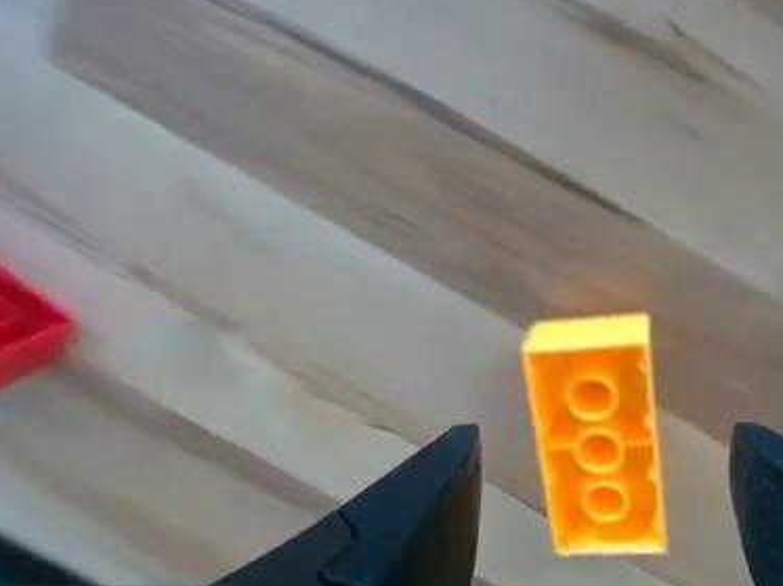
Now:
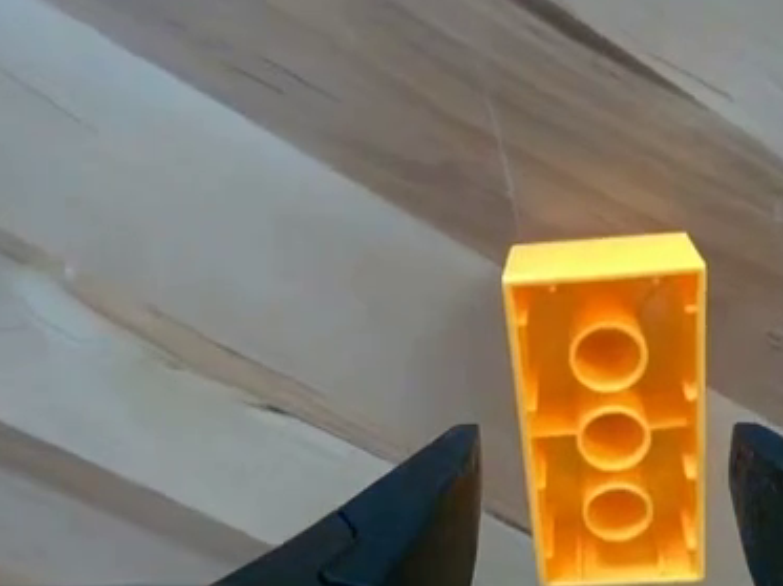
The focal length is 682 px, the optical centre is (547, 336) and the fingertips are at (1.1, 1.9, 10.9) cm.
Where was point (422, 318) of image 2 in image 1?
[476, 366]
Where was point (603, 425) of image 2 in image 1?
[592, 442]
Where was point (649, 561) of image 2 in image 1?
[630, 539]
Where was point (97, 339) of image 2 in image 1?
[270, 378]
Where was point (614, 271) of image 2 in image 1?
[593, 345]
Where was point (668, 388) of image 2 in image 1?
[633, 419]
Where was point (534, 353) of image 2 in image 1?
[544, 395]
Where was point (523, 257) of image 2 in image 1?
[537, 333]
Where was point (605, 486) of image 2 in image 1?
[596, 484]
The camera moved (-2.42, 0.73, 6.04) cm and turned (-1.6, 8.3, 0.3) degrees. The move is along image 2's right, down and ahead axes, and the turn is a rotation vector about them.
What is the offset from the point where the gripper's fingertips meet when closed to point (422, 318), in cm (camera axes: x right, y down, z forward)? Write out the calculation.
Match in image 1: (476, 366)
Lens distortion: small
Without the rotation = (476, 366) rotated by (1.6, -8.3, -0.3) degrees = (374, 348)
Shift in x = 374 - 422 = -48 px
Pixels from centre = 374 - 547 = -173 px
Depth = (focal length * move right - pixels from centre * move ahead) / shift = (682 * (-2.42) - (-173) * 6.04) / (-48) = (-1650.44 - (-1044.92)) / (-48) = -605.52 / (-48) = 12.6 cm
Right of the camera = (x - centre x) * depth / focal length = (422 - 547) * 12.6 / 682 = -2.3 cm
Down from the camera = (y - centre y) * depth / focal length = (318 - 336) * 12.6 / 682 = -0.3 cm
Offset = (right, down, depth) - fingertips = (-2.3, -0.3, 12.6) - (1.1, 1.9, 10.9) = (-3.4, -2.2, 1.7) cm
Between the fingers? no
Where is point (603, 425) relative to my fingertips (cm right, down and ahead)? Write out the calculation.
Match in image 1: (592, 442)
Lens distortion: small
Without the rotation = (592, 442) rotated by (1.6, -8.3, -0.3) degrees = (494, 423)
Shift in x = 494 - 603 = -109 px
Pixels from centre = 494 - 547 = -53 px
Depth = (focal length * move right - pixels from centre * move ahead) / shift = (682 * (-2.42) - (-53) * 6.04) / (-109) = (-1650.44 - (-320.12)) / (-109) = -1330.32 / (-109) = 12.2 cm
Right of the camera = (x - centre x) * depth / focal length = (603 - 547) * 12.2 / 682 = 1.0 cm
Down from the camera = (y - centre y) * depth / focal length = (425 - 336) * 12.2 / 682 = 1.6 cm
Offset = (right, down, depth) - fingertips = (1.0, 1.6, 12.2) - (1.1, 1.9, 10.9) = (-0.1, -0.3, 1.3) cm
Between the fingers? maybe
